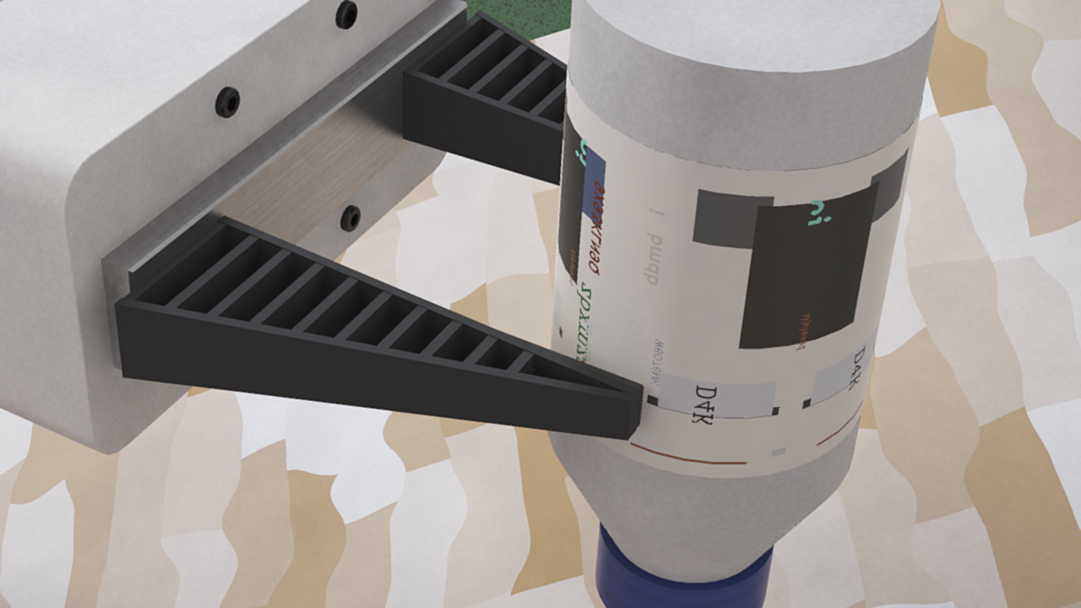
Operator: How far from the camera would you say the bottle seen at [728, 268] is, in cm?
Robot: 26.1 cm
Operator: What distance is the point at [344, 312] from the camera at, in cm?
Robot: 29.1 cm
Operator: Give the 3D distance separating the bottle seen at [728, 268] and the point at [502, 104]. [cm]
Robot: 8.5 cm
Operator: Tell me how far into the scene the point at [768, 594] sits, measured from the camera. [cm]
Robot: 47.7 cm
Operator: The point at [806, 227] — depth, in cm?
Robot: 25.8 cm
